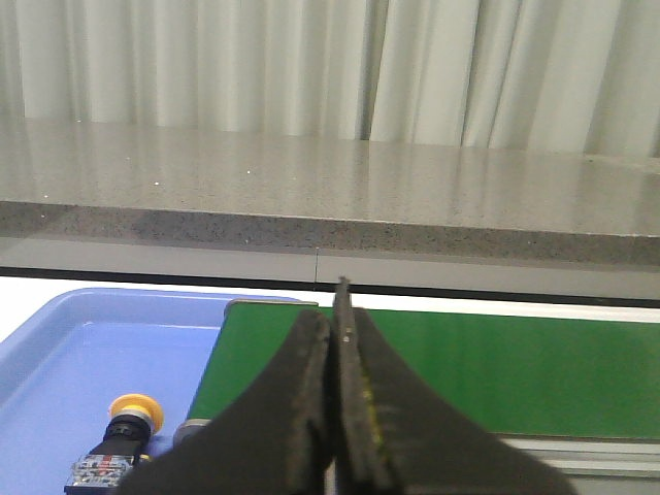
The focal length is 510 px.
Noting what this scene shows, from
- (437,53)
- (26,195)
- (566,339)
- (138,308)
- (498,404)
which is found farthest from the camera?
(437,53)

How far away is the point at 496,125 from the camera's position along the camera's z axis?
113.6cm

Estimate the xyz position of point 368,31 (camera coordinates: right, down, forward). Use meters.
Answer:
(0.077, -0.398, 1.040)

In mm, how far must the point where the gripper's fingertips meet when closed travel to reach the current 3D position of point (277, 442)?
56

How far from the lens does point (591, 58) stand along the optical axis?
1085 mm

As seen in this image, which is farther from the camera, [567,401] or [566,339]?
[566,339]

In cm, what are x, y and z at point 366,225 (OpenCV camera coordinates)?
(4.2, -0.2, 59.0)

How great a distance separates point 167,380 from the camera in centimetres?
43.2

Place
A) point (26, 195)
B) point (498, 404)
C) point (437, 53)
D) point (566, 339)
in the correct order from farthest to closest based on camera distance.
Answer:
1. point (437, 53)
2. point (26, 195)
3. point (566, 339)
4. point (498, 404)

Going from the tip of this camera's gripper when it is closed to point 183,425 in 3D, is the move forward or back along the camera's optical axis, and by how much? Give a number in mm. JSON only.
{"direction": "forward", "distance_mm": 175}

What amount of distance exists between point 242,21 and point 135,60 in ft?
0.78

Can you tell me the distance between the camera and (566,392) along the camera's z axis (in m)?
0.34

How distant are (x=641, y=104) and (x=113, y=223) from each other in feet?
3.71

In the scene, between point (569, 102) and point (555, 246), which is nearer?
point (555, 246)

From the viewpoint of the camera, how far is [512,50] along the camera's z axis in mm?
1077

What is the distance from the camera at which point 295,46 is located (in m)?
1.04

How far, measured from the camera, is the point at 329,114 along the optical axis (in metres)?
1.10

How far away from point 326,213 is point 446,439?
0.54 meters

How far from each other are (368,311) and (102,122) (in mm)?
874

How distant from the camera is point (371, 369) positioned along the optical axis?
0.276ft

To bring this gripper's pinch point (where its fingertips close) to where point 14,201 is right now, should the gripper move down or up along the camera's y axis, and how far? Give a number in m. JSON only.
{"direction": "up", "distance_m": 0.061}

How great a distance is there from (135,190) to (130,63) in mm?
531

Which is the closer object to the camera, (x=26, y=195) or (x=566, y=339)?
(x=566, y=339)

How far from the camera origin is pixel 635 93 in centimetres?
113.1

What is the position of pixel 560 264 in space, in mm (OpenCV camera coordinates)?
(277, 45, 617)

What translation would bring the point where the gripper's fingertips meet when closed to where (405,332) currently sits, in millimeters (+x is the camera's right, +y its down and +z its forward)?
(60, 50, 285)

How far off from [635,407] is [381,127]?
0.85 meters
